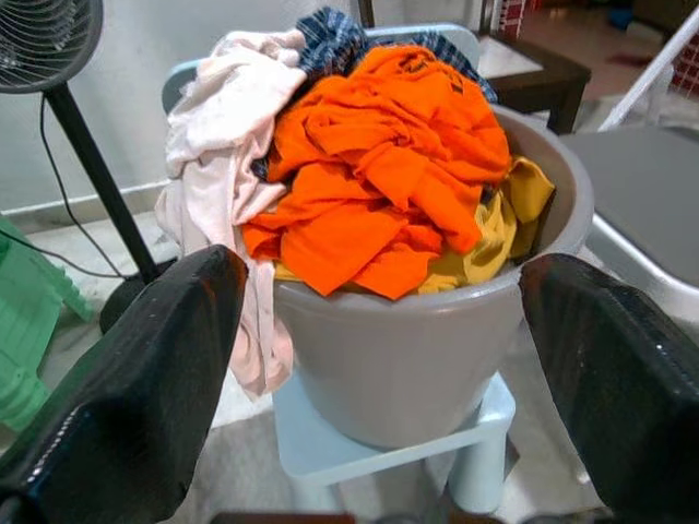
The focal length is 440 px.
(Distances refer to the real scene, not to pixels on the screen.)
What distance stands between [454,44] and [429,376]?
39.9 centimetres

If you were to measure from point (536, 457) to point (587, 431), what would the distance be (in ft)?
2.71

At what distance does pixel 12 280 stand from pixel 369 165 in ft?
2.88

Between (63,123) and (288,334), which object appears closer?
(288,334)

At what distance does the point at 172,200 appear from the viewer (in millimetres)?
339

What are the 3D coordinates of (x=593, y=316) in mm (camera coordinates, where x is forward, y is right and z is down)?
(75, 41, 10)

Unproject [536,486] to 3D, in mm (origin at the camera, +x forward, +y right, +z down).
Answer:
(743, 314, 393)

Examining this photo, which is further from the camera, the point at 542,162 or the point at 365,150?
the point at 542,162

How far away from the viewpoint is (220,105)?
32.3cm

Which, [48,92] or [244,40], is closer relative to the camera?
[244,40]

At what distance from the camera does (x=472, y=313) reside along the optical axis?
0.29 m

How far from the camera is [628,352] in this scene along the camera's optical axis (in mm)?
66

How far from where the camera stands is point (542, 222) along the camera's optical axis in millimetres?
420

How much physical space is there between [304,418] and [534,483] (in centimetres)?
45.7

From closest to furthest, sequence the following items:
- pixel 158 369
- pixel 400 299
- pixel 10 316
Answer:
pixel 158 369 < pixel 400 299 < pixel 10 316

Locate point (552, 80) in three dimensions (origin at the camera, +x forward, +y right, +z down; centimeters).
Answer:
(90.1, 41.1, -35.9)

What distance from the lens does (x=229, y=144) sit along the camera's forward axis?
1.006 feet

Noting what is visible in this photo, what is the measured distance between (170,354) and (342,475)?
53.4cm

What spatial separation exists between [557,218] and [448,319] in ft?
0.56

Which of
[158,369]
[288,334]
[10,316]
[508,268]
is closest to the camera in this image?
[158,369]

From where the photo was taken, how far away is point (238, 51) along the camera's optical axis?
35.3cm

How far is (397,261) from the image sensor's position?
29.7 centimetres

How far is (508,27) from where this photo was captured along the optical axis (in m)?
1.26
